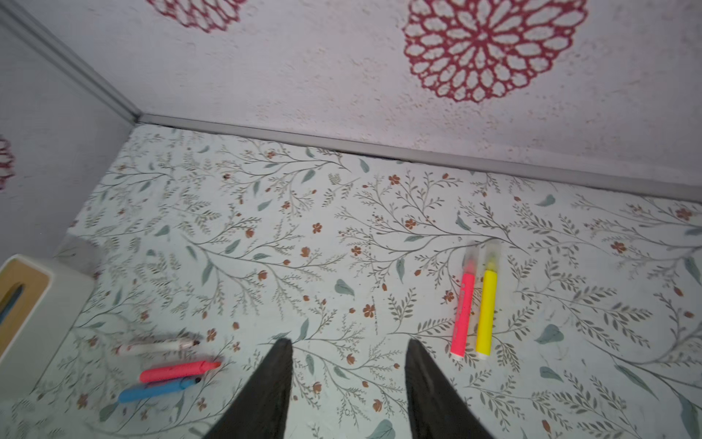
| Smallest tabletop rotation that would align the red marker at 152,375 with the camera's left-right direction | 9° |
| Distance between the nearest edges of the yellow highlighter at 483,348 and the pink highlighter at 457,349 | 9 mm |
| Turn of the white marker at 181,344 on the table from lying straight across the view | 6° |
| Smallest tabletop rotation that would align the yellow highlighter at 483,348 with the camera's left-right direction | 71° |
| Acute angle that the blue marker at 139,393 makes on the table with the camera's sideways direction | 11° |
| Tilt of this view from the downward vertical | 24° |
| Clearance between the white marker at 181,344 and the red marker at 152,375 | 17 mm |
